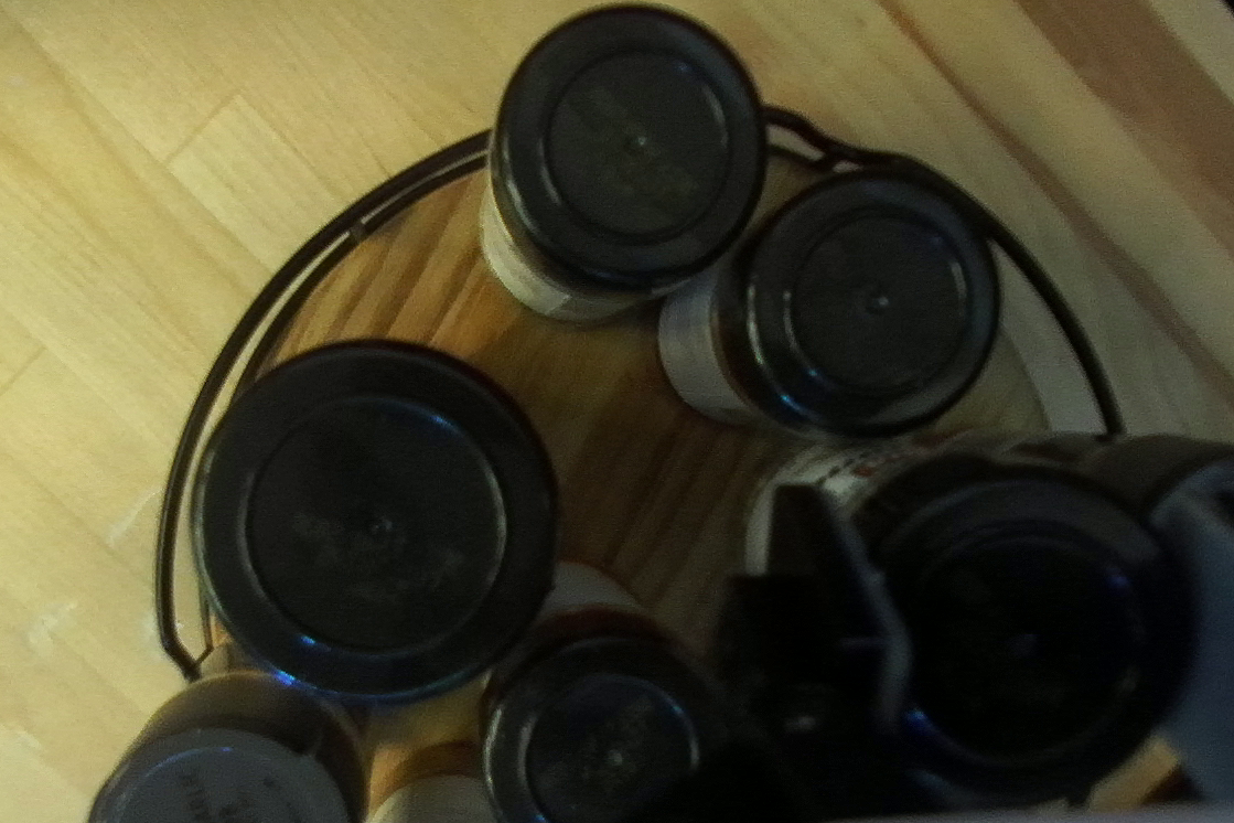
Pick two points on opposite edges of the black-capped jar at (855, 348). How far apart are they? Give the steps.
True size ≈ 4.2 cm
Opposite edges: (759, 227), (918, 427)
Size in the image = √((918 - 759)² + (427 - 227)²) = 256 px
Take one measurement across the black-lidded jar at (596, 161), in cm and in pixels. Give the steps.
True size ≈ 4.3 cm
Opposite edges: (489, 147), (761, 183)
Size in the image = √((761 - 489)² + (183 - 147)²) = 274 px
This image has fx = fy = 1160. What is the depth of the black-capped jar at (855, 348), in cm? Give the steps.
Depth = focal length × true size / size in the image = 1160 × 4.2 / 256 = 19.0 cm
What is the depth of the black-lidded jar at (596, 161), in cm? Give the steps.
Depth = focal length × true size / size in the image = 1160 × 4.3 / 274 = 18.2 cm
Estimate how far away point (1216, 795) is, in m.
0.14
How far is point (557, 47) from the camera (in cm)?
18.1
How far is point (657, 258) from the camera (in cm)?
18.6
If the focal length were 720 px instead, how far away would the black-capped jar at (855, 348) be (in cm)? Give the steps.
Depth = focal length × true size / size in the image = 720 × 4.2 / 256 = 11.8 cm
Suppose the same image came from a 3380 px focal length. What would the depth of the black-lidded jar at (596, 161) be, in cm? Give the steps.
Depth = focal length × true size / size in the image = 3380 × 4.3 / 274 = 53.0 cm
